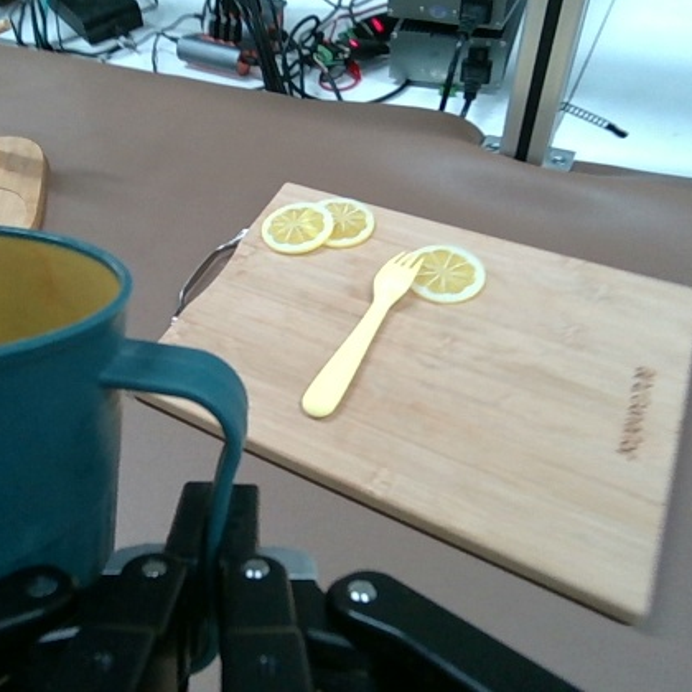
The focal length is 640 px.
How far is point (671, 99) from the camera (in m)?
0.634
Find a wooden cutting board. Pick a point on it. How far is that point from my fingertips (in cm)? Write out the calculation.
Where the fingertips would meet: at (220, 545), depth ≈ 16.4 cm
Wooden cutting board: at (506, 420), depth ≈ 39.0 cm
Forward = object depth - fingertip depth = 39.0 - 16.4 = 22.6 cm
Right of the fingertips ≈ 16.1 cm
Down from the fingertips ≈ 1.0 cm
Distance = √(forward² + right² + down²) = √(22.6² + 16.1² + 1.0²) = 27.8 cm
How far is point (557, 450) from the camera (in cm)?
37.3
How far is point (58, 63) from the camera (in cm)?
81.7
